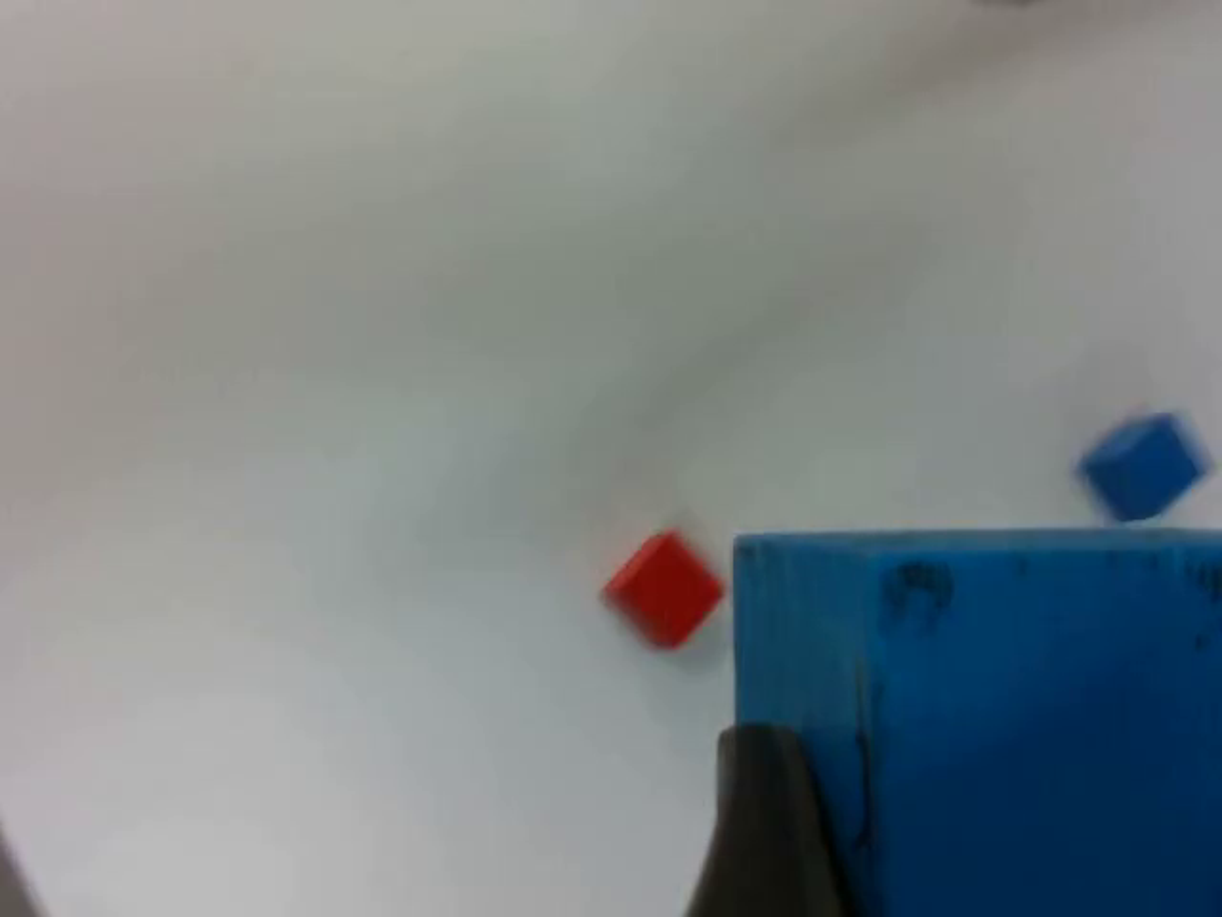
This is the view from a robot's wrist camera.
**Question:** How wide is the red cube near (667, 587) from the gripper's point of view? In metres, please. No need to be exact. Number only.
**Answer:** 0.03

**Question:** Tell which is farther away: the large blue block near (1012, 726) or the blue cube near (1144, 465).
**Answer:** blue cube

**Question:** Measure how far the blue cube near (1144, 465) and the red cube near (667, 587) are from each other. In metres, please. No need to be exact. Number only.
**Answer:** 0.19

